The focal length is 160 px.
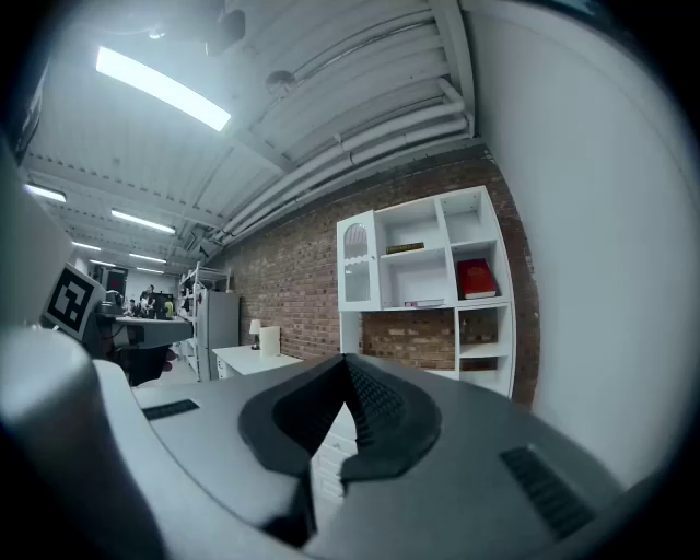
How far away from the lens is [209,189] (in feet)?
6.167

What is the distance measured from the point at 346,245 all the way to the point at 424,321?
77.2 centimetres

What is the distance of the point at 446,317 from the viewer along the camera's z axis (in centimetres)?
101.8

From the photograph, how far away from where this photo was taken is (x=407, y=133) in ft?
3.319

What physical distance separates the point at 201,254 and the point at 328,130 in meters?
3.945

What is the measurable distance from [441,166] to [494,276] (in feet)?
3.316

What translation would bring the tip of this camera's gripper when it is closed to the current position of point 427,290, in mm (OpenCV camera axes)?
(544, 52, 947)

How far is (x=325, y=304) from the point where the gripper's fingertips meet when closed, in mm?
1485

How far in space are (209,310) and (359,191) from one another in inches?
99.37

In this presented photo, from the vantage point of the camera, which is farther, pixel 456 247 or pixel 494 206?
pixel 494 206

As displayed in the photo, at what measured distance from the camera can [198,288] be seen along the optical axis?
2273 millimetres

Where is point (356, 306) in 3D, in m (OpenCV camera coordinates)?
(0.054, 0.201, 1.028)

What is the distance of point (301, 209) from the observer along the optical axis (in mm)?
1981

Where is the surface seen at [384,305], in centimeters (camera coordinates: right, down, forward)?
(22.6, 18.9, 99.1)

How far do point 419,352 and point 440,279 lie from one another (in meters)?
0.539

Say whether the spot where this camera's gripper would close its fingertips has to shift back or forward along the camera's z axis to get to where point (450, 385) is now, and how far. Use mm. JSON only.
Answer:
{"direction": "back", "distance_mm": 45}

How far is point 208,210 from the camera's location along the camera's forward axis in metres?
2.361

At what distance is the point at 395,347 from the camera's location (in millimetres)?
1167

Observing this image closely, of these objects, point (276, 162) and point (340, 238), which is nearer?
point (340, 238)

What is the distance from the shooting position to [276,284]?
2.007m

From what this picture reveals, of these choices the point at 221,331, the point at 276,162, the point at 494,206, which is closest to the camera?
the point at 494,206

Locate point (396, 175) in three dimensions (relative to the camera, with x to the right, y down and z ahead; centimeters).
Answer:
(45.2, -91.7, 136.6)

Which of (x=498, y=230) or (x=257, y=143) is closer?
(x=498, y=230)

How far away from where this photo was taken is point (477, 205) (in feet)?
2.863

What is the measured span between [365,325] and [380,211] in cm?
87.8

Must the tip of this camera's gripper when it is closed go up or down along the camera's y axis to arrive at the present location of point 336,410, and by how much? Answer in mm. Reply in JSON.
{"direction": "down", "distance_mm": 37}

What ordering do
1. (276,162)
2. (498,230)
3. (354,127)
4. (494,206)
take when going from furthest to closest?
(276,162), (354,127), (494,206), (498,230)
